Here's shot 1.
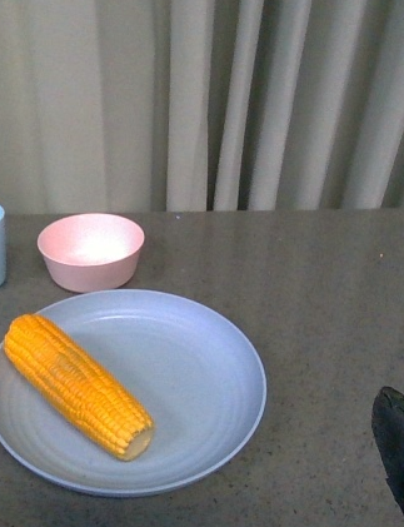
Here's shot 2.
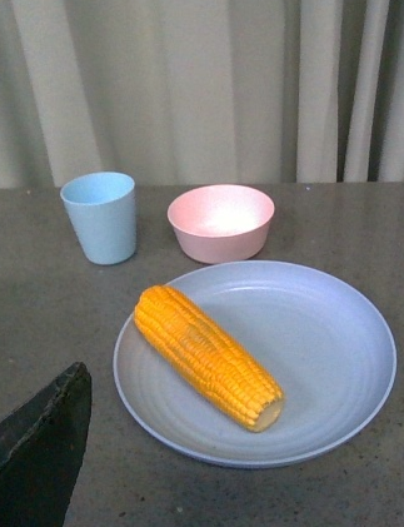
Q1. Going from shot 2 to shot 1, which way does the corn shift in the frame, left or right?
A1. Left

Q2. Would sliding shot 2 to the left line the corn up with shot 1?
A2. Yes

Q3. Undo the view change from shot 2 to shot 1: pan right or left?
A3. Left

